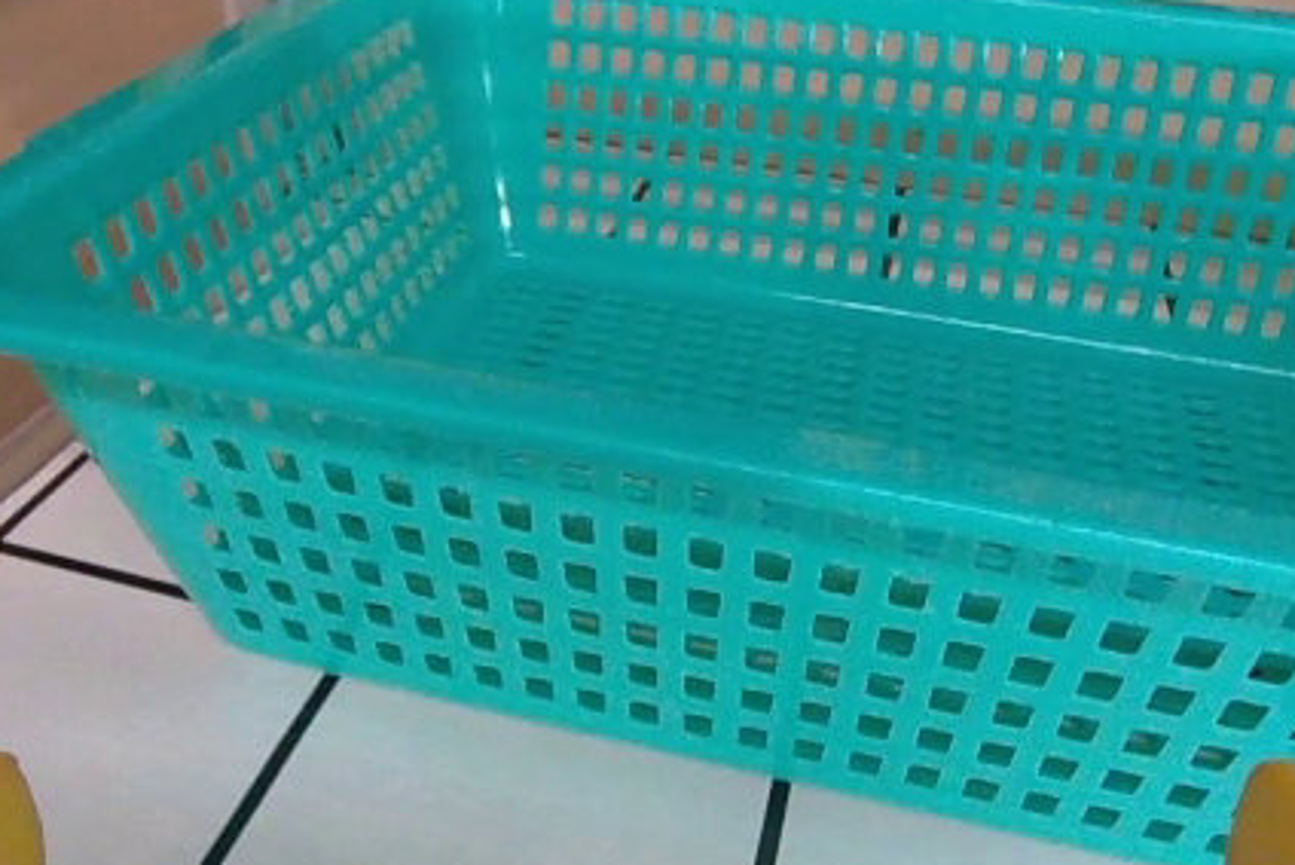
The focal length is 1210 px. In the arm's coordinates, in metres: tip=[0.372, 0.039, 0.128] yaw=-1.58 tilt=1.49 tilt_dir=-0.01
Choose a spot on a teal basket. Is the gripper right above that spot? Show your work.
Teal basket: pixel (1030, 411)
Going straight down, the gripper lands: below the image
Error right in the image ≈ 0.125 m
Error up in the image ≈ 0.239 m
Image right, in the arm's axes = (cos(yaw), sin(yaw)) = (cos(-1.58), sin(-1.58)) = (-0.009, -1.000)
Image up, in the arm's axes = (-sin(yaw), cos(yaw)) = (1.000, -0.009)
Move = error right · image right + error up · image up = 0.125 · (-0.009, -1.000) + 0.239 · (1.000, -0.009) = (0.238, -0.127) m
Goal = tip + move = (0.372, 0.039) + (0.238, -0.127) = (0.610, -0.088) m
Length of the move = √(0.238² + (-0.127)²) = 0.270 m
Lined up (within 0.02 m)? 0.270 ≥ 0.02, so no
